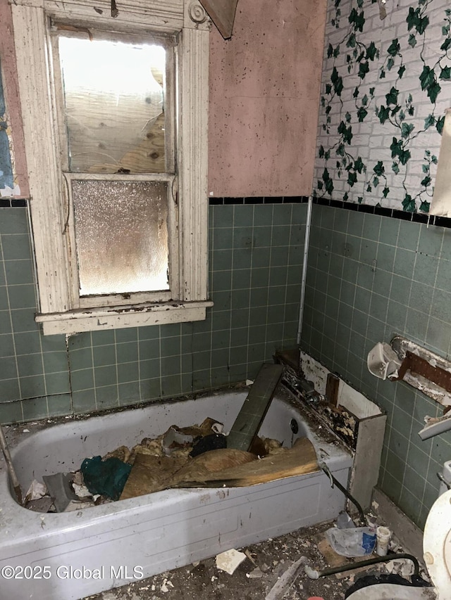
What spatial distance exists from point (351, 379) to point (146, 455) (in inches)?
54.4

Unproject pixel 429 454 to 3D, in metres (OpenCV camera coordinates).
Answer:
(1.02, 0.77, 2.13)

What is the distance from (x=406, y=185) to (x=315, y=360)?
1335mm

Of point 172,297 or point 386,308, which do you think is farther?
point 172,297

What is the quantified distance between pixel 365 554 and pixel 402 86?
7.86 ft

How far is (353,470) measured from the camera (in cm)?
241

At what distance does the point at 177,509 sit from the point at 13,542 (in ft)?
2.40

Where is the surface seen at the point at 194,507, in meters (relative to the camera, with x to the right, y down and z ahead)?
(-0.15, 1.04, 2.13)

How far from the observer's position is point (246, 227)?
2883 mm

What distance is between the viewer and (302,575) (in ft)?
7.00

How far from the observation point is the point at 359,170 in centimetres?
248

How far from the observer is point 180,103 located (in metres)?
2.50

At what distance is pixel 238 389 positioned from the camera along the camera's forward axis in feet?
10.3

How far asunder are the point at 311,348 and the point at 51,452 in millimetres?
1876

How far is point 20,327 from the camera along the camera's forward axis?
2.52 m

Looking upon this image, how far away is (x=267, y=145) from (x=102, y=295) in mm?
1444

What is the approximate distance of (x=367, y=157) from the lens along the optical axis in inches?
94.4

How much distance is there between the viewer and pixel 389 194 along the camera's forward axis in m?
2.27

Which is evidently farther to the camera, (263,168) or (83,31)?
(263,168)

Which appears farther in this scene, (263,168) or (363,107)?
(263,168)

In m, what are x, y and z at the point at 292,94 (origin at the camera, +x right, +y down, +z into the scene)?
(0.43, -1.33, 2.75)
